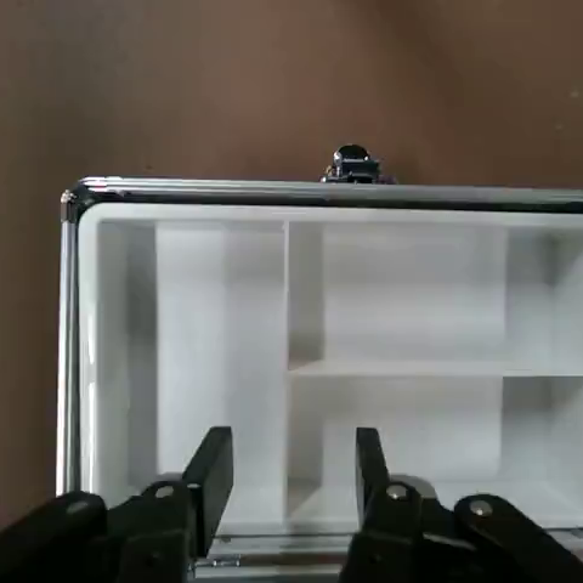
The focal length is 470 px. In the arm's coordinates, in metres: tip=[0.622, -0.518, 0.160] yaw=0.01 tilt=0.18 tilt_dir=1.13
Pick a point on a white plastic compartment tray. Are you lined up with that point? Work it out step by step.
White plastic compartment tray: at (452, 330)
Where the gripper would land: (293, 405)
Error right in the image ≈ 0.078 m
Error up in the image ≈ 0.036 m
Image right, in the arm's axes = (cos(yaw), sin(yaw)) = (cos(0.01), sin(0.01)) = (1.000, 0.010)
Image up, in the arm's axes = (-sin(yaw), cos(yaw)) = (-0.010, 1.000)
Move = error right × image right + error up × image up = 0.078 × (1.000, 0.010) + 0.036 × (-0.010, 1.000) = (0.078, 0.037) m
New position = tip + move = (0.622, -0.518) + (0.078, 0.037) = (0.700, -0.481) m
Length of the move = √(0.078² + 0.037²) = 0.086 m
Lined up (within 0.02 m)? 0.086 ≥ 0.02, so no
